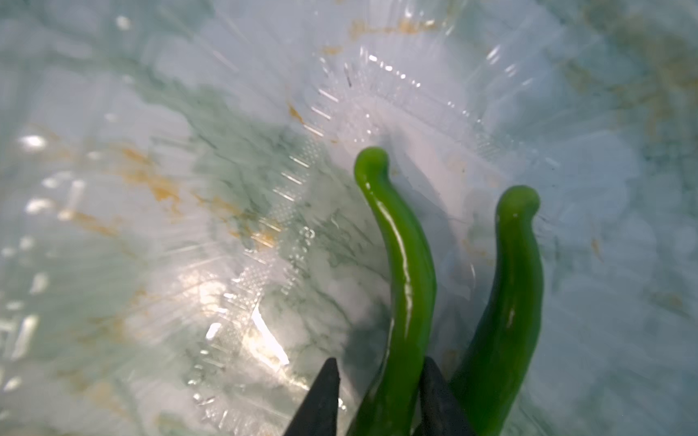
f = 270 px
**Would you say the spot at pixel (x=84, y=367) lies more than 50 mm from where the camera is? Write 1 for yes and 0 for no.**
1

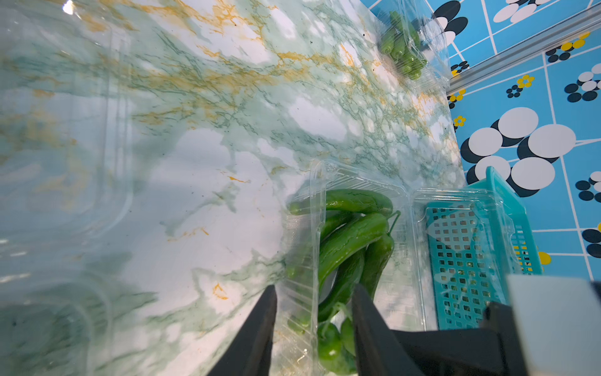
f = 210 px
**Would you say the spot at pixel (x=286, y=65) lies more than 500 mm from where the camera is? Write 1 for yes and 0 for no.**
0

